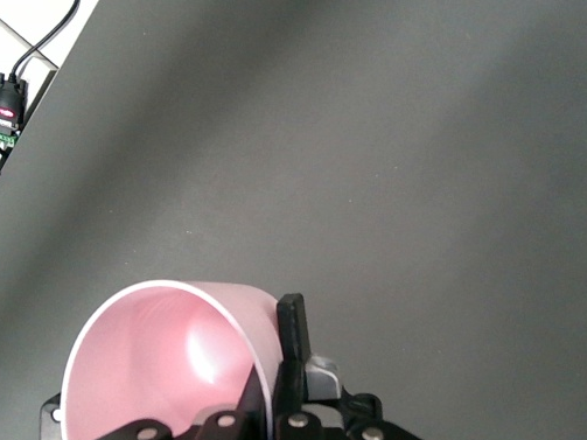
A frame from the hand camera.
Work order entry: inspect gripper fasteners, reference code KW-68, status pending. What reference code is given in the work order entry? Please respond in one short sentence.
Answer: The reference code is KW-68.
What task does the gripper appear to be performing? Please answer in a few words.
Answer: Holding a pink cup
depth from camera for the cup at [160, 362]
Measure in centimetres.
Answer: 19
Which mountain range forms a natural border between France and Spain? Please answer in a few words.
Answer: The Pyrenees mountains
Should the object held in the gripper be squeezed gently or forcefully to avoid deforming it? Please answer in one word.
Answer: Gently
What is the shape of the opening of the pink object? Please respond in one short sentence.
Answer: The opening of the pink object is round.
